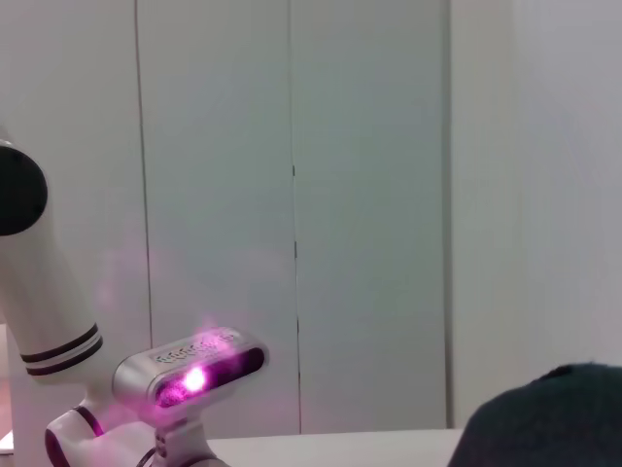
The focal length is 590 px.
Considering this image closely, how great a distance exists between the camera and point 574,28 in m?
0.814

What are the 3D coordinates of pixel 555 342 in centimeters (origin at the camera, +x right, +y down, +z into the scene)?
(36.6, 16.4, 91.3)

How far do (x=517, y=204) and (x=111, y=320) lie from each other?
3.420 feet

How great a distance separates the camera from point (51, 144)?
1474mm

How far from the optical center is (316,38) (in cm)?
144.2

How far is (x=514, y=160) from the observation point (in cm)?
104.5

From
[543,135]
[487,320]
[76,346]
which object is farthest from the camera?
[487,320]

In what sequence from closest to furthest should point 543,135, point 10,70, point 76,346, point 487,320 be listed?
point 76,346 < point 543,135 < point 487,320 < point 10,70

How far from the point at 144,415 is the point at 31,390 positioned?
1.475 meters

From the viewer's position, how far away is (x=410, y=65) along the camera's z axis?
1441 millimetres

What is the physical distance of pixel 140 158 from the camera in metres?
1.475

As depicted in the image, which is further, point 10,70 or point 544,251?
point 10,70

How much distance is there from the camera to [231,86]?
4.771ft

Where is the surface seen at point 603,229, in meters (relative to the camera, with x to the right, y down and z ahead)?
(0.373, -0.009, 0.776)

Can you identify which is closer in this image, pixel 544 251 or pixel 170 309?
pixel 544 251

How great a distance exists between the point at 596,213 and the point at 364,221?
724 mm

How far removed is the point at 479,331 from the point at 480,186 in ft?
1.017

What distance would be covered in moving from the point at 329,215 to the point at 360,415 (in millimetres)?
521

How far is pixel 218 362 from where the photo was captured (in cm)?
31.9

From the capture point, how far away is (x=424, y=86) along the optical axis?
1443mm

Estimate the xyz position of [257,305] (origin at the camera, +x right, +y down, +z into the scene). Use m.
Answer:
(-0.155, 0.177, 1.508)

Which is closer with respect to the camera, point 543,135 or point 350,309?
point 543,135

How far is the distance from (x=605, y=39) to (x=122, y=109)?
1110mm
